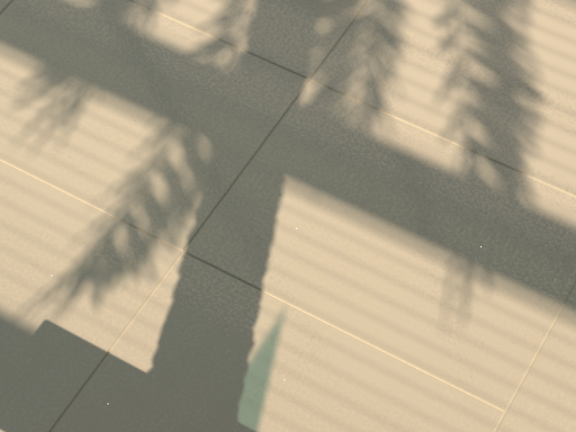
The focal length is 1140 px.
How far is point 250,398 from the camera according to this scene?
3.37 metres

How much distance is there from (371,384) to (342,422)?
0.15 meters

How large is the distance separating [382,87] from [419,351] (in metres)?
1.04

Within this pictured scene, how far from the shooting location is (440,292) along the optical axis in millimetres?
3575

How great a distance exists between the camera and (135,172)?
3.85 meters

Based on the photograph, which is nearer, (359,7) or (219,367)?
(219,367)

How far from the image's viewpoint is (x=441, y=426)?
3.31m

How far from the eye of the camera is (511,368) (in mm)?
3422

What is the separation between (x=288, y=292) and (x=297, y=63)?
0.94 m

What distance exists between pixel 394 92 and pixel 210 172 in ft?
2.34

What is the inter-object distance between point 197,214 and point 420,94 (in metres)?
0.90

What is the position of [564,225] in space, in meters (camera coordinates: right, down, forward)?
(0.89, 0.04, 3.71)

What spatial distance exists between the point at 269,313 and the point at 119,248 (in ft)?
1.77

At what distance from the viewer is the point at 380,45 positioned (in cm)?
416

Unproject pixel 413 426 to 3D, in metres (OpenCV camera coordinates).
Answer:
(0.37, 0.62, 3.32)

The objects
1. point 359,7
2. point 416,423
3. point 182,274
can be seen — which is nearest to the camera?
point 416,423

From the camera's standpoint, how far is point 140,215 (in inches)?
148

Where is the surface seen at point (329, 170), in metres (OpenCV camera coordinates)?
(0.14, -0.15, 3.85)

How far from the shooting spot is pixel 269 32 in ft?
13.8

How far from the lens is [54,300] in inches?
141

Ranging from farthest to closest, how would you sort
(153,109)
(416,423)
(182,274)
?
(153,109)
(182,274)
(416,423)

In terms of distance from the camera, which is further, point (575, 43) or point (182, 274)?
point (575, 43)
